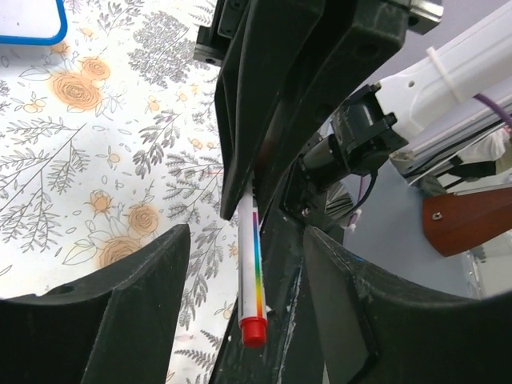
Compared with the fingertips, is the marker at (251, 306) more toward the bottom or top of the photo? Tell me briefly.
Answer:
The marker at (251, 306) is closer to the bottom edge than the fingertips.
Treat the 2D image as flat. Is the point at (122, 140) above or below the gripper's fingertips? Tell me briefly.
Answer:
The point at (122, 140) appears above the gripper's fingertips in the 2D image.
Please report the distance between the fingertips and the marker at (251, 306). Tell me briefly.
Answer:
I'd put it at 3.9 centimeters.
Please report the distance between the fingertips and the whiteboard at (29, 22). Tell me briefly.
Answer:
I'd put it at 26.8 centimeters.
